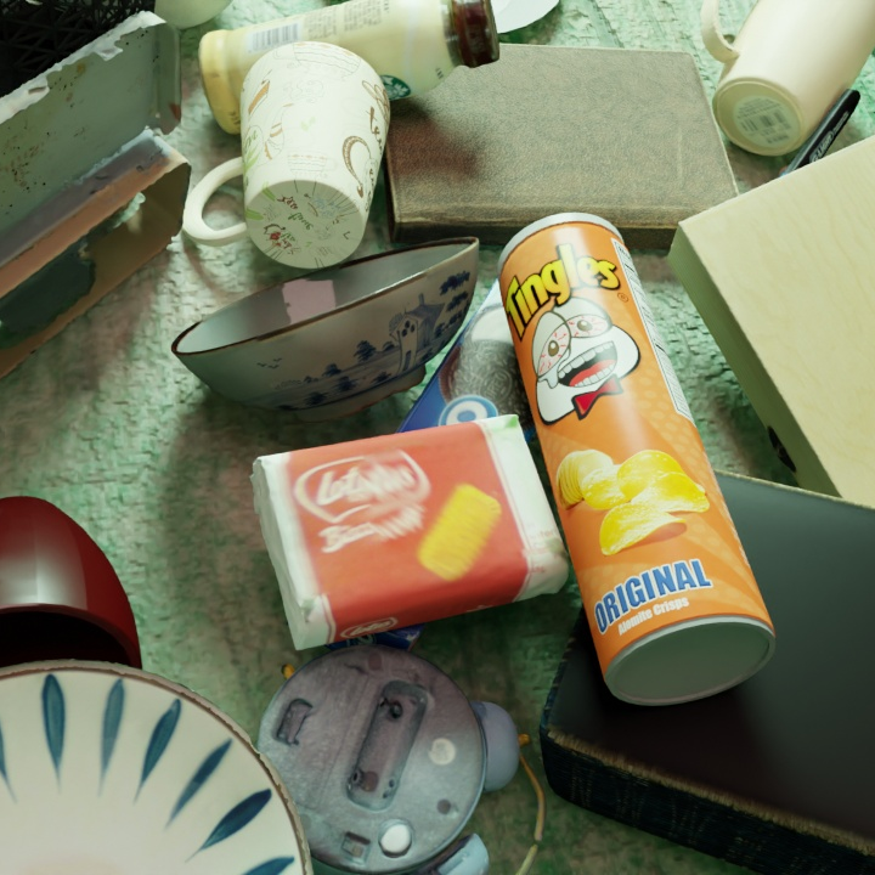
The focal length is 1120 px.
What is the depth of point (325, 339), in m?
0.498
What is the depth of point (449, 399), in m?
0.502
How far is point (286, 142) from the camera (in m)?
0.546
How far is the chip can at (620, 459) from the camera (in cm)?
45.7
